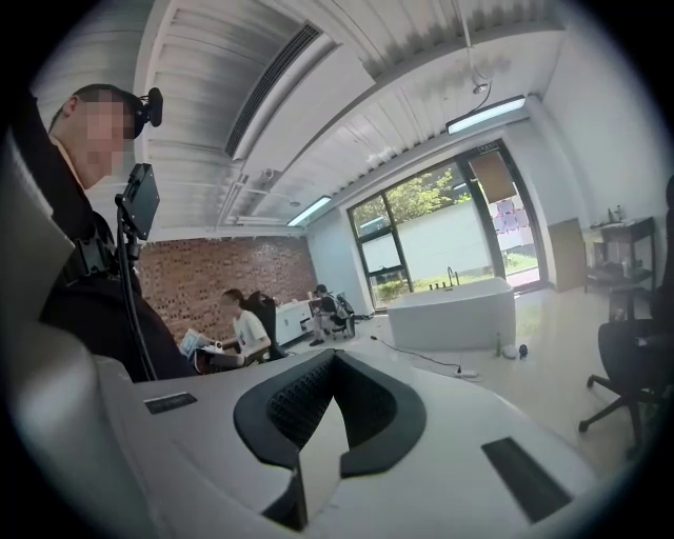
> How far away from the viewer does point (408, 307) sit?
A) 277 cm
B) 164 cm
A
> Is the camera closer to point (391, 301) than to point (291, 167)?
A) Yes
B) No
B
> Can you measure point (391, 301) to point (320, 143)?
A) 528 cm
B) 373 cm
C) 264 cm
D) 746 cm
A
